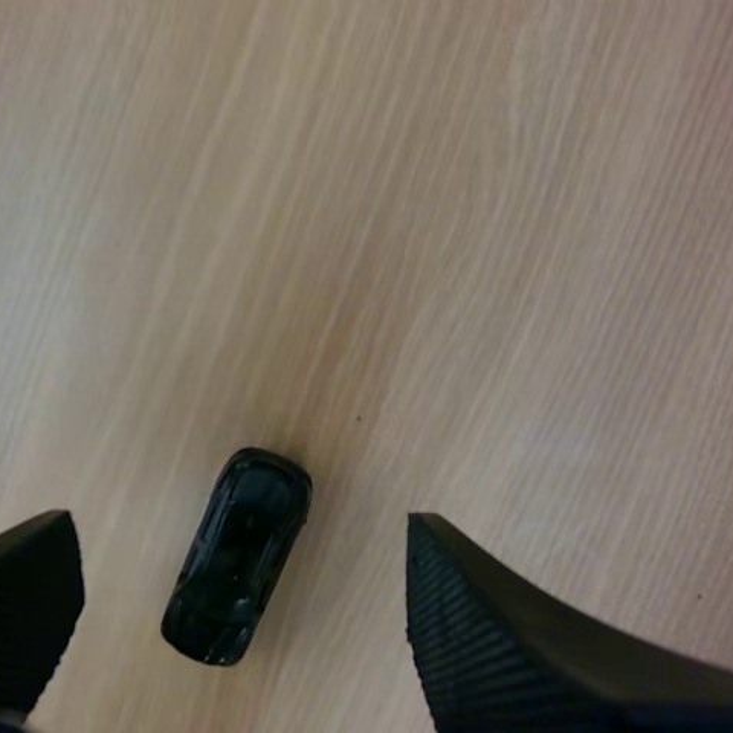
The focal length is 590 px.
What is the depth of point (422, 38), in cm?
17.7
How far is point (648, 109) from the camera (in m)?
0.177
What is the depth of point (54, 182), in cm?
18.2
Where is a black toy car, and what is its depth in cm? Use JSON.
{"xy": [254, 518], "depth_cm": 17.0}
